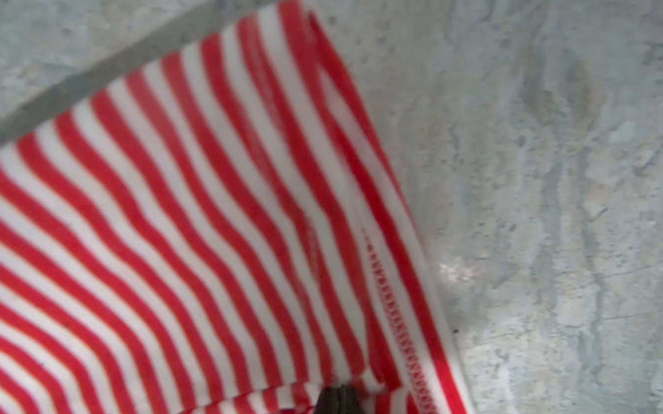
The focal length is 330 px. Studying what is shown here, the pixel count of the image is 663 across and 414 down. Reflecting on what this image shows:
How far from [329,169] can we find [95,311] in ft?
0.27

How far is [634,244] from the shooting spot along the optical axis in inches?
3.96

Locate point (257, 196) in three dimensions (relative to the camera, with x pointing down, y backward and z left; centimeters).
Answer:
(-0.3, -9.4, 2.0)

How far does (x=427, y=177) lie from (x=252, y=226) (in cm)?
5.2

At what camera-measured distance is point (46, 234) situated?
3.74 inches

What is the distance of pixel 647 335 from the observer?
107 millimetres

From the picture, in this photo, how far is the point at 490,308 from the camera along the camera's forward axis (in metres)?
0.10

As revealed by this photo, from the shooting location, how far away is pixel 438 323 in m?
0.10

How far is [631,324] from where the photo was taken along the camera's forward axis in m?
0.11

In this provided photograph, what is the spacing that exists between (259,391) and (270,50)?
0.310 feet

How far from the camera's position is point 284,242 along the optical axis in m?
0.10

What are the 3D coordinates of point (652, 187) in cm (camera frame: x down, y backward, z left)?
(-0.5, -9.7, -9.4)

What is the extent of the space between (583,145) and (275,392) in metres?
0.12

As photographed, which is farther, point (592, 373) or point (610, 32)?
point (592, 373)

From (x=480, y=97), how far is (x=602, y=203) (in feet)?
0.16

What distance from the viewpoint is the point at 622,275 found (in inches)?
4.04

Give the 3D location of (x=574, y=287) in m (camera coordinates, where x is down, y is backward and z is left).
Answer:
(0.024, -0.103, -0.076)

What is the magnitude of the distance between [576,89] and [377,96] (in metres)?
0.06

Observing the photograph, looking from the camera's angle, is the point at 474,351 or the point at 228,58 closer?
the point at 228,58

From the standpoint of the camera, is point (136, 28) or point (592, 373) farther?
point (592, 373)

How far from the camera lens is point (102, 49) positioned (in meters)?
0.09
